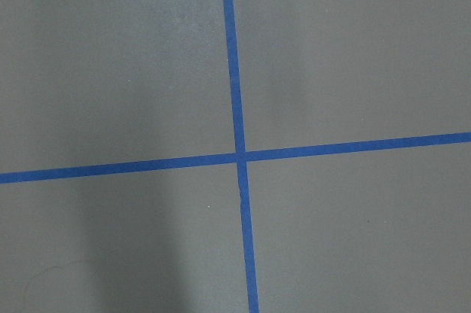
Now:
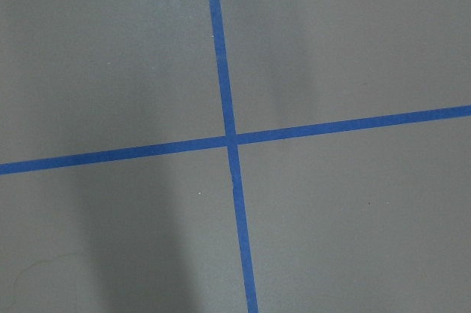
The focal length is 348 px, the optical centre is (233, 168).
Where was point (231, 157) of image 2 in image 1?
[240, 173]
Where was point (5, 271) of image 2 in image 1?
[15, 276]
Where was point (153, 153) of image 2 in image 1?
[166, 166]
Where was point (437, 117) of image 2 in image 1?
[432, 143]
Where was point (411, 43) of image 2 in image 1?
[410, 74]
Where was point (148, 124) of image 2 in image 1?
[162, 139]
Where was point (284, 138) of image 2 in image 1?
[290, 157]
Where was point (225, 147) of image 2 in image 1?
[235, 164]
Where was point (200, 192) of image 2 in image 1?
[208, 206]
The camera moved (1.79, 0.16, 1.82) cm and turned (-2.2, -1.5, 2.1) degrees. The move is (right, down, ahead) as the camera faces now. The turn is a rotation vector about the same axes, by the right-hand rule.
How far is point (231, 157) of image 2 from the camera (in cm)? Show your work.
Same point in image 1: (240, 173)
Lens distortion: small
Corrected for the turn = (240, 173) rotated by (2.2, 1.5, -2.1) degrees = (249, 159)
Shift in x = 249 − 231 = 18 px
Pixels from centre = 249 − 233 = 16 px
Depth = (focal length × move right − pixels from centre × move ahead) / shift = (348 × 1.79 − 16 × 1.82) / 18 = (622.92 − 29.12) / 18 = 593.8 / 18 = 33.0 cm
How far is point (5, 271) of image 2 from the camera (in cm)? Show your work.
Same point in image 1: (15, 276)
Lens distortion: small
Corrected for the turn = (15, 276) rotated by (2.2, 1.5, -2.1) degrees = (34, 267)
Shift in x = 34 − 5 = 29 px
Pixels from centre = 34 − 233 = -199 px
Depth = (focal length × move right − pixels from centre × move ahead) / shift = (348 × 1.79 − (-199) × 1.82) / 29 = (622.92 − (-362.18)) / 29 = 985.1 / 29 = 34.0 cm
